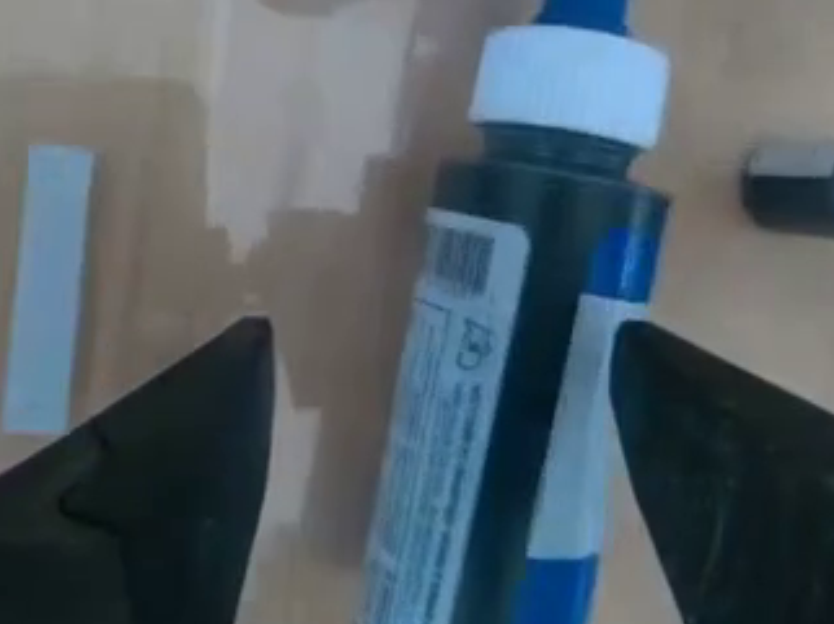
what correction lines the end effector up with the dark blue bottle at x=516, y=423? horizontal and vertical
Answer:
1.0 cm to the right, 0.6 cm down
